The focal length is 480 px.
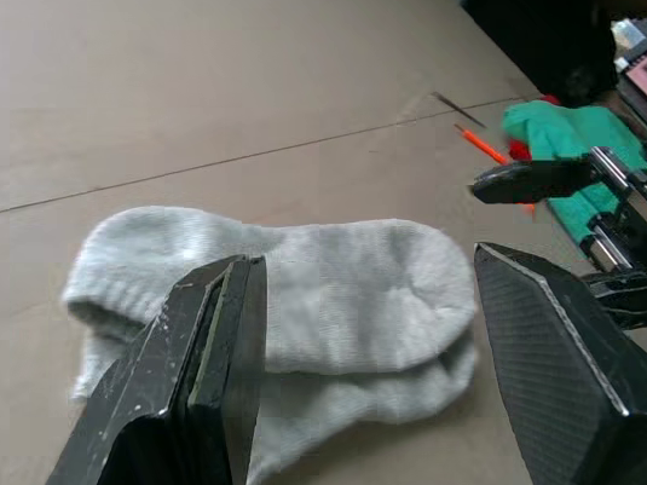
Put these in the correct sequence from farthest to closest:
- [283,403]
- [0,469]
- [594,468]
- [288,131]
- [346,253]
[288,131]
[346,253]
[283,403]
[0,469]
[594,468]

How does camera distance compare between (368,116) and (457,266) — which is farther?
(368,116)

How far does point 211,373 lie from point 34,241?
140mm

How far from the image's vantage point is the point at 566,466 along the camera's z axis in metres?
0.06

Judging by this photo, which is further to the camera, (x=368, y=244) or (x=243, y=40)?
(x=243, y=40)

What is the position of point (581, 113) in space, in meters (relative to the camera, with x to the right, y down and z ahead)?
(0.261, -0.131, 0.479)

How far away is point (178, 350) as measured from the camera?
2.53 inches

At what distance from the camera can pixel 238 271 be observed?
0.08 metres

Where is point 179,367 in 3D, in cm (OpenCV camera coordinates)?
(-1.9, 1.6, 6.2)

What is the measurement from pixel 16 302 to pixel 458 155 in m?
0.31

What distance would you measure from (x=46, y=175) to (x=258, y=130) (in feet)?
0.37

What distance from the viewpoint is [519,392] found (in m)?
0.08

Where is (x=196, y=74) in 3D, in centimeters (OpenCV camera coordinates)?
(-7.2, -9.5, 26.8)

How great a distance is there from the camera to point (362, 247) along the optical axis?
0.761ft

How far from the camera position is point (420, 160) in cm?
33.4

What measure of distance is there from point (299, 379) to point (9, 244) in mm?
115

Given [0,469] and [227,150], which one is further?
[227,150]

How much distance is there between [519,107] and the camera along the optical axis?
47.6cm

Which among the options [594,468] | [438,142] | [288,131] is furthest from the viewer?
[438,142]

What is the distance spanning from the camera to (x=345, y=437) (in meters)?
0.18

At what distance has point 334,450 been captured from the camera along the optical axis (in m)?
0.18

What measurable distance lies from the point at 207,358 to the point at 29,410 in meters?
0.11

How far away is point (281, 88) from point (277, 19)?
8.3 centimetres
